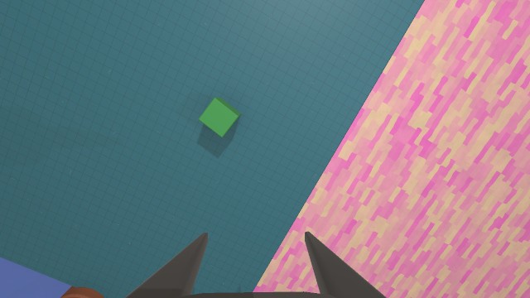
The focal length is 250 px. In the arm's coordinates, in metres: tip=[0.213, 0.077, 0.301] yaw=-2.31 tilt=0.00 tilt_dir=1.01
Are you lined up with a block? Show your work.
Block: pixel (219, 116)
Where the gripper would land: (258, 152)
Error right in the image ≈ -0.052 m
Error up in the image ≈ 0.063 m
Image right, in the arm's axes = (cos(yaw), sin(yaw)) = (cos(-2.31), sin(-2.31)) = (-0.674, -0.739)
Image up, in the arm's axes = (-sin(yaw), cos(yaw)) = (0.739, -0.674)
Move = error right × image right + error up × image up = -0.052 × (-0.674, -0.739) + 0.063 × (0.739, -0.674) = (0.082, -0.004) m
Goal = tip + move = (0.213, 0.077) + (0.082, -0.004) = (0.295, 0.073) m
Length of the move = √(0.082² + (-0.004)²) = 0.082 m
Lined up (within 0.02 m)? 0.082 ≥ 0.02, so no
